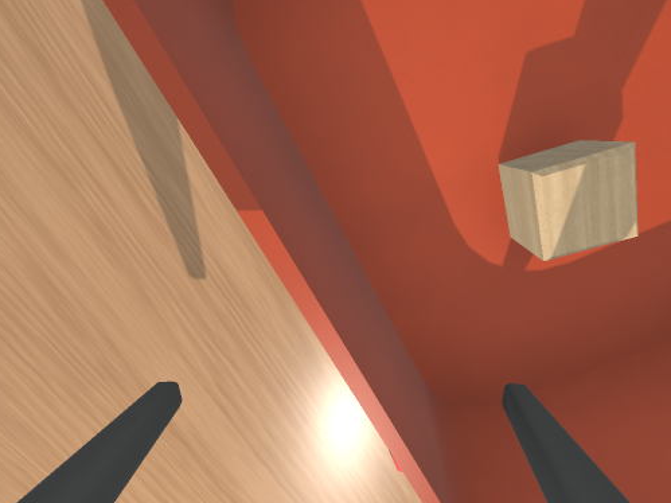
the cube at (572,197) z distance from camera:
76 mm
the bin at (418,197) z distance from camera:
105 mm
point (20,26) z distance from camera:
105 mm
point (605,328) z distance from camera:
114 mm
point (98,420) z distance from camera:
158 mm
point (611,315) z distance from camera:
112 mm
